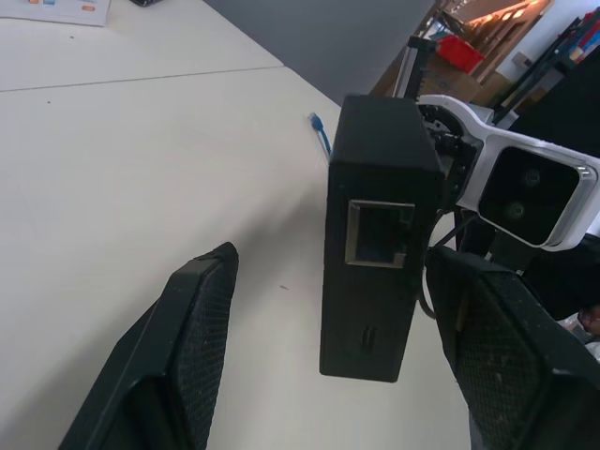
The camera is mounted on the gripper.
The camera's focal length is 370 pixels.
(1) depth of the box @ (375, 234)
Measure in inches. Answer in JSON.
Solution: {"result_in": 3.2}
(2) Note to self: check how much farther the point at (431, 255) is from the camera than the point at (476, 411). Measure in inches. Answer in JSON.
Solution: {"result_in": 0.9}
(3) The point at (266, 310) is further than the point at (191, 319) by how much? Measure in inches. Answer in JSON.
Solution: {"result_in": 6.2}
